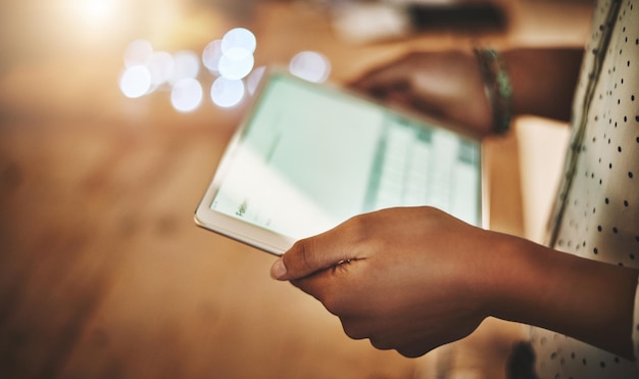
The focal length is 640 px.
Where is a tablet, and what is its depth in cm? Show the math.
Pixel: (332, 164)
Endpoints: (215, 173), (481, 154)
Size in the image = sqrt((481 - 215)**2 + (173 - 154)**2) = 267 px
True size ~ 20.0 cm
Distance from the camera = focal length * true size / size in the image = 640 * 20.0 / 267 = 47.9 cm
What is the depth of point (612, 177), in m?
0.41
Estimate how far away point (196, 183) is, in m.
0.59
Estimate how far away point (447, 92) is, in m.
0.56
